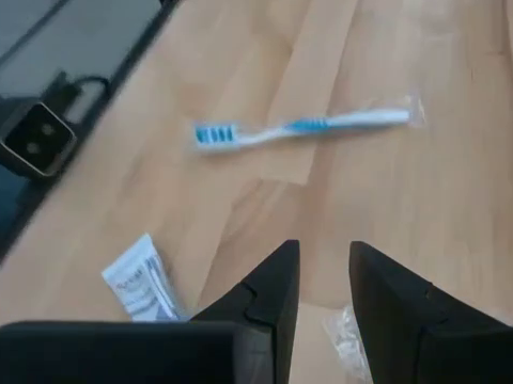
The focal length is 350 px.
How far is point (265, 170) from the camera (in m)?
0.250
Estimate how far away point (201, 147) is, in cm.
25.3
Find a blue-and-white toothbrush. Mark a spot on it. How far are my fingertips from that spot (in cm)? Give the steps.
Where the fingertips would meet: at (331, 254), depth ≈ 10.9 cm
Blue-and-white toothbrush: at (218, 137), depth ≈ 25.2 cm
Forward = object depth − fingertip depth = 25.2 − 10.9 = 14.3 cm
Right of the fingertips ≈ -6.8 cm
Down from the fingertips ≈ -6.1 cm
Total distance = √(forward² + right² + down²) = √(14.3² + (-6.8)² + (-6.1)²) = 17.0 cm
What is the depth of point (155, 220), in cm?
23.9
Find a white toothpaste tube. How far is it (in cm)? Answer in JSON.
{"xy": [135, 276], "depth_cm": 20.2}
